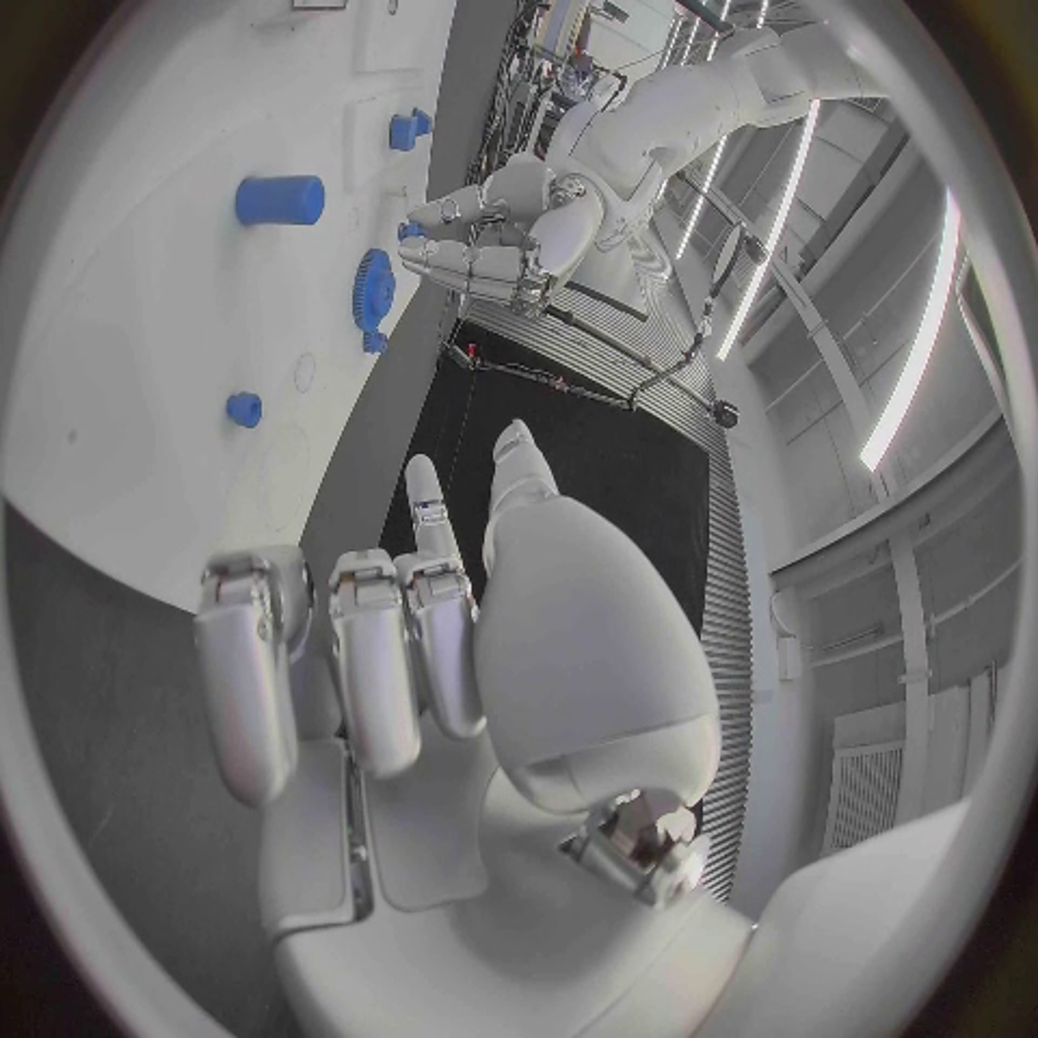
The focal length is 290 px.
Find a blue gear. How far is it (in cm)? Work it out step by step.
Position in the image: (370, 288)
Opposite edges: (374, 249), (374, 329)
Size in pixels = 329 - 249 = 80 px
Physical size: about 6.0 cm
Distance = focal length * physical size / size in pixels = 290 * 6.0 / 80 = 21.8 cm
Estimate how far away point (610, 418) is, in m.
1.014
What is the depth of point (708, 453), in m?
1.140
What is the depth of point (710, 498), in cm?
108.3
